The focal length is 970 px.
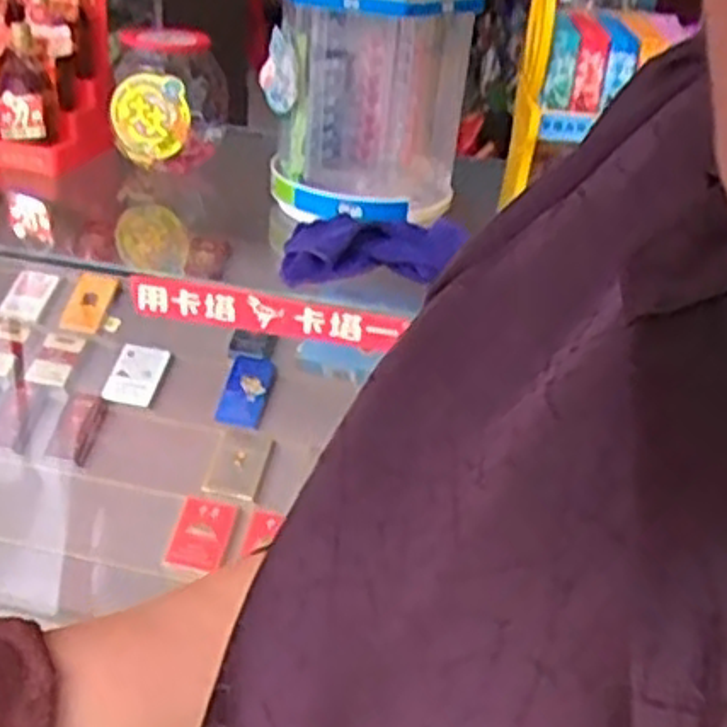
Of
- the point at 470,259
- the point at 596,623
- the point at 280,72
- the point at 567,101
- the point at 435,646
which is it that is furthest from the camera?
the point at 280,72

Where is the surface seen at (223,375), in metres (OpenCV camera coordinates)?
(-0.191, 0.016, 1.315)

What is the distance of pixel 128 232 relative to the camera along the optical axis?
121.5cm

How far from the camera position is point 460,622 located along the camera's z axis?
0.221 meters

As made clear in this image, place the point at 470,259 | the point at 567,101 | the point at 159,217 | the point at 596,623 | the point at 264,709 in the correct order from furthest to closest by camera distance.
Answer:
the point at 159,217
the point at 567,101
the point at 470,259
the point at 264,709
the point at 596,623

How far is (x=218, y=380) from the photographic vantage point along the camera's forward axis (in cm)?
131.5

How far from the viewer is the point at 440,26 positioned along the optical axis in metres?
1.073

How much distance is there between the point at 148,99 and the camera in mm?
1153

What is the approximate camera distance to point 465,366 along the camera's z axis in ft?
0.901

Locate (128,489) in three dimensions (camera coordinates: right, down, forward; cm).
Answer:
(-29.6, 15.9, 120.2)

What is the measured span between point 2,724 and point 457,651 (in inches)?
6.14

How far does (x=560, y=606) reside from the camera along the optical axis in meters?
0.209

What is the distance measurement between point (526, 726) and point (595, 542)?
4.1cm

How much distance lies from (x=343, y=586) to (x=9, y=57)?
3.587ft

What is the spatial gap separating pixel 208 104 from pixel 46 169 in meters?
0.219

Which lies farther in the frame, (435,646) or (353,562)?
(353,562)

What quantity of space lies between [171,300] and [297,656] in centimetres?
71.8

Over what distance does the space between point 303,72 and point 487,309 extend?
2.711ft

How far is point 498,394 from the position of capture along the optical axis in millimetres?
261

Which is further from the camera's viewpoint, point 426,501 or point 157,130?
point 157,130

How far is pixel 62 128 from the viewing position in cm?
118.9

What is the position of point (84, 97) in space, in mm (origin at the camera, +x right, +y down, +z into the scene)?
(-352, -335, 1214)

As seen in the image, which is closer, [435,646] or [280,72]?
[435,646]
